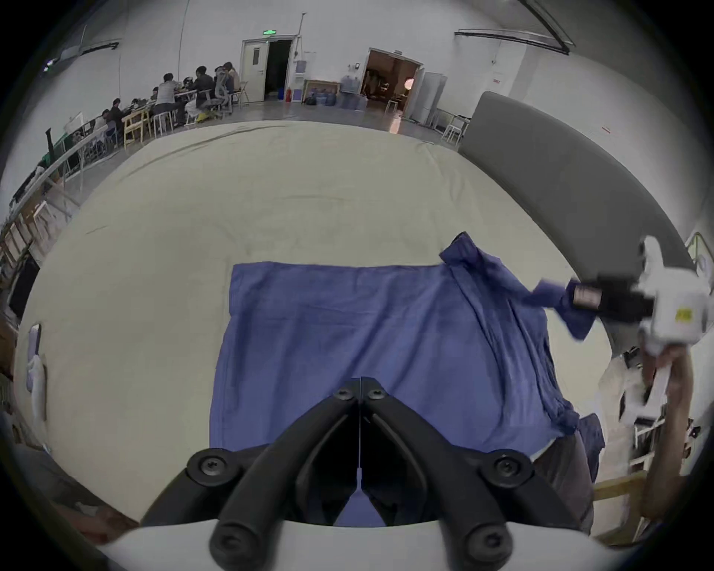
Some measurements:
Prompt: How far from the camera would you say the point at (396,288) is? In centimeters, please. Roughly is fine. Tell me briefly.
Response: It's about 31 cm away.

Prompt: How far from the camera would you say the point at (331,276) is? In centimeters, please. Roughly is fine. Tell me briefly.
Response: It's about 30 cm away.

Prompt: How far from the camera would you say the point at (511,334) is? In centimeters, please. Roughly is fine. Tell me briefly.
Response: It's about 29 cm away.

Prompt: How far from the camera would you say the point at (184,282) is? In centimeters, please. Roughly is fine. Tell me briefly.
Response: It's about 25 cm away.

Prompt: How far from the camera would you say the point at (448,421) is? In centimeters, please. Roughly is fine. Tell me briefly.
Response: It's about 21 cm away.

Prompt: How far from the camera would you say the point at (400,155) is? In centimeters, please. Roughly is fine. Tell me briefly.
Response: It's about 73 cm away.

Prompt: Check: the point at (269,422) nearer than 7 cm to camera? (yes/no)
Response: no

